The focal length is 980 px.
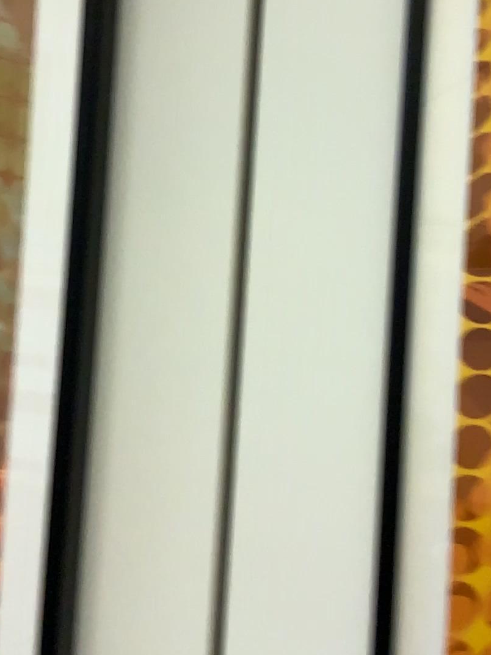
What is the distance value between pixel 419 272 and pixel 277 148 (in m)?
0.12

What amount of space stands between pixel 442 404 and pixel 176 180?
0.68ft

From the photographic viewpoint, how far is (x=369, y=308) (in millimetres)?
564

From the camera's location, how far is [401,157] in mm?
556

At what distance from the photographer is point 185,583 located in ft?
1.98

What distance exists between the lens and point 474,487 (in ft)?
1.75

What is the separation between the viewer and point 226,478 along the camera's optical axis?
595 millimetres

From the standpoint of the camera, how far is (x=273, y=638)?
0.59 m

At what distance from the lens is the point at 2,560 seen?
607 millimetres

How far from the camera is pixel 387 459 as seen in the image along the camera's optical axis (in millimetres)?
548

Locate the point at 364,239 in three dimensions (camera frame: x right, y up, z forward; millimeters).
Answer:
(70, 51, 568)

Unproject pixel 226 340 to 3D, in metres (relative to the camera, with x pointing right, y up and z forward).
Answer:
(-0.01, -0.01, 0.59)

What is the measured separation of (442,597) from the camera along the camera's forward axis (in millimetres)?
541

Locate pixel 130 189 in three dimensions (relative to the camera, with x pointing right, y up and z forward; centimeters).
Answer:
(-7, 9, 61)

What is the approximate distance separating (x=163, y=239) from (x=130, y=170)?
0.05 meters
